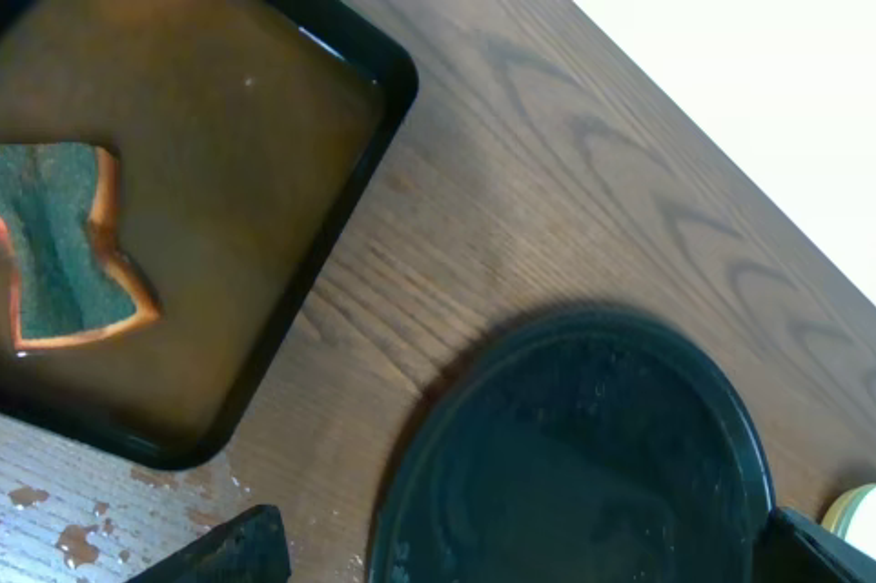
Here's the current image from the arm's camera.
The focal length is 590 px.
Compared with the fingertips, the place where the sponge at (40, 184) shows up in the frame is higher.
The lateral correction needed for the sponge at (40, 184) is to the left.
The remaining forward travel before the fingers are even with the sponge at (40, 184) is 19.2 centimetres.
